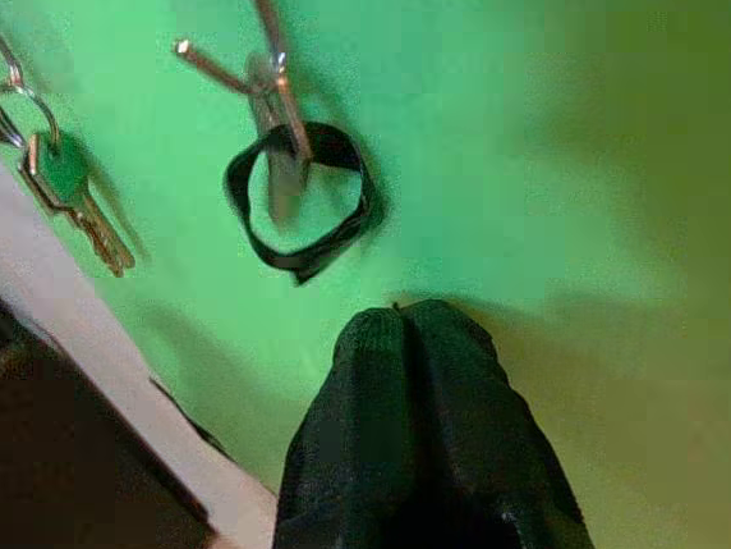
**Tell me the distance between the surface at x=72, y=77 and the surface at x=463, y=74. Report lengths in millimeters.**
120 millimeters.

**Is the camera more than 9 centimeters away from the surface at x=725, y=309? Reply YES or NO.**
NO.

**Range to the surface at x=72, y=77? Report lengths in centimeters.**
14.1 centimeters.

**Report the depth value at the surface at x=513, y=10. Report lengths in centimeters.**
6.1 centimeters.

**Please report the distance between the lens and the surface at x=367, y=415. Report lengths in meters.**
0.064 meters.

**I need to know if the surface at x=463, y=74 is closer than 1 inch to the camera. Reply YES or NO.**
NO.

